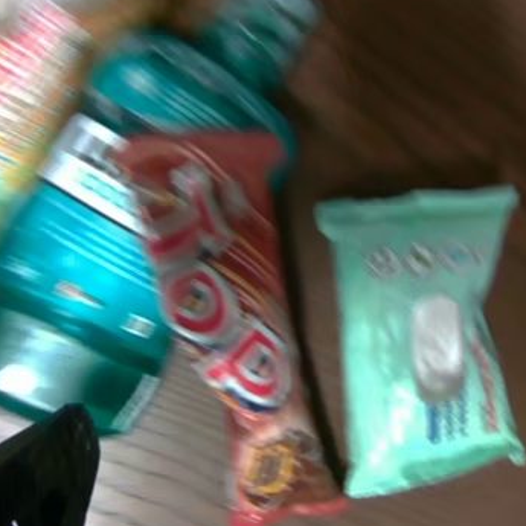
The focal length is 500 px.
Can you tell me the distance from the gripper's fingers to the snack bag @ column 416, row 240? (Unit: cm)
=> 12.3
